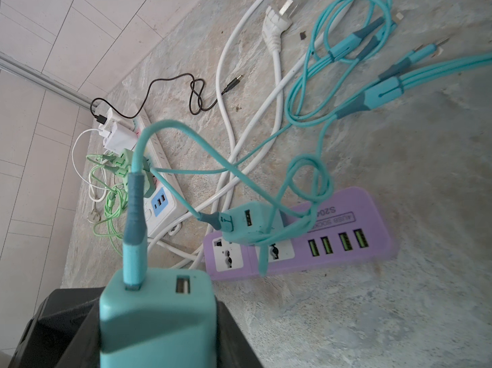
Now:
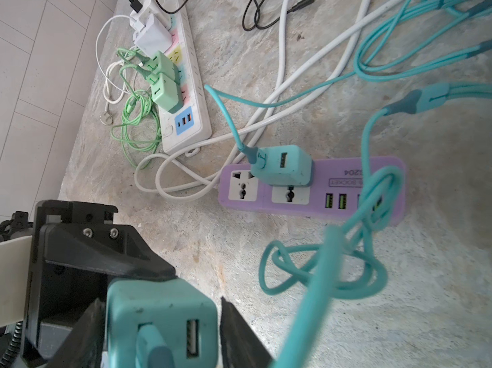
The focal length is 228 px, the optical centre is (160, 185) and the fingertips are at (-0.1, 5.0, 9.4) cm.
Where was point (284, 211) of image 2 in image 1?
[277, 270]
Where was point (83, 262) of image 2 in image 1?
out of view
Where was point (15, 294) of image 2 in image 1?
out of view
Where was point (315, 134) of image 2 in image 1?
[279, 183]
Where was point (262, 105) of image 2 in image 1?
[224, 169]
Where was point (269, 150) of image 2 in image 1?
[232, 212]
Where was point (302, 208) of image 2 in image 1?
[292, 263]
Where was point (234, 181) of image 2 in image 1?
[218, 250]
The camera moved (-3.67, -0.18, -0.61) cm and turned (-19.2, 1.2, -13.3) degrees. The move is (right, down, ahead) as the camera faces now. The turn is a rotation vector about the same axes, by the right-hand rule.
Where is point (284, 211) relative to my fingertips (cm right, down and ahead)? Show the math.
Same point in image 1: (277, 270)
Lens distortion: small
Without the rotation = (277, 270) rotated by (19.2, -1.2, 13.3) degrees = (250, 212)
Parallax in x = 250 - 284 = -34 px
Pixels from centre = 250 - 160 = 90 px
Depth = (focal length * move right - pixels from centre * move ahead) / parallax = (228 * (-3.67) - 90 * (-0.61)) / (-34) = (-836.76 - (-54.9)) / (-34) = -781.86 / (-34) = 23.0 cm
Right of the camera ≈ 12.6 cm
Down from the camera ≈ 2.4 cm
Offset = (right, down, depth) - fingertips = (12.6, 2.4, 23.0) - (-0.1, 5.0, 9.4) = (12.7, -2.6, 13.6) cm
Between the fingers? no
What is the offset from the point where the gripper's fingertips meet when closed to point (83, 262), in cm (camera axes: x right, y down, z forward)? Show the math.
Same point in image 1: out of view, so can't triangulate
Depth ≈ 12.8 cm
Right of the camera ≈ -4.3 cm
Down from the camera ≈ 4.0 cm
Offset = (right, down, depth) - fingertips = (-4.3, 4.0, 12.8) - (-0.1, 5.0, 9.4) = (-4.2, -1.0, 3.4) cm
Between the fingers? no
